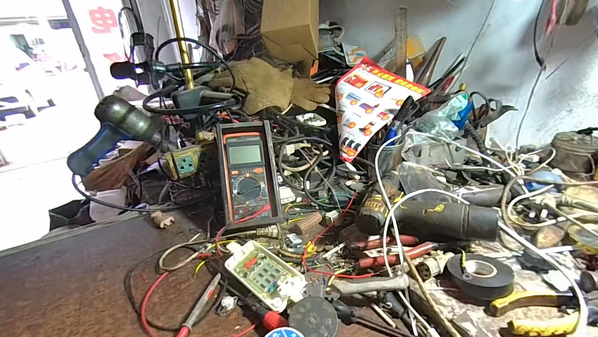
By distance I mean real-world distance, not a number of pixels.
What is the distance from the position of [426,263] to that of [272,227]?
0.858 ft

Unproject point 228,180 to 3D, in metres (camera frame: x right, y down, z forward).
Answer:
(-0.134, 0.022, 0.535)

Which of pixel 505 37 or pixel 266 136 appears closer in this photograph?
pixel 266 136

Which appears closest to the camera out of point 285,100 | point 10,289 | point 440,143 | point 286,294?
point 286,294

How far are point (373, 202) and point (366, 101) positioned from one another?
0.320 meters

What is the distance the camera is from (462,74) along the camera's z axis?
0.783 meters

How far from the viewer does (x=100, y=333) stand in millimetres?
367

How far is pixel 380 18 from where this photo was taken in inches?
38.69

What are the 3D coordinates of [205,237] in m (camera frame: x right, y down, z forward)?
(-0.176, 0.131, 0.529)

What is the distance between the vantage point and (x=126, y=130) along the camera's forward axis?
519 mm

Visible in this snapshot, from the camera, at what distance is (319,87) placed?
79.8 centimetres

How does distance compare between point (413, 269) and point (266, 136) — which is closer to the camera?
point (413, 269)

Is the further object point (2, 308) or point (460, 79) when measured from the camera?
point (460, 79)

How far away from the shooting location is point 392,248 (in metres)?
0.436

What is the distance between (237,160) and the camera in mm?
549

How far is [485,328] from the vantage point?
32.2 cm

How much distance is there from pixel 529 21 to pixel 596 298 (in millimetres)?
604

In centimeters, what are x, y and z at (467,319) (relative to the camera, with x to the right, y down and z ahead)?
(19.9, 17.9, 33.2)

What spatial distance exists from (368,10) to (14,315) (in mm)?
1183

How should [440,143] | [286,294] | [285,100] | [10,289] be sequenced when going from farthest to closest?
[285,100], [440,143], [10,289], [286,294]

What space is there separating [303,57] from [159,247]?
0.622 metres

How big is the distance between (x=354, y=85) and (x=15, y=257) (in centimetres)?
77.4

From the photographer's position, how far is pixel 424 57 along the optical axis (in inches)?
34.58
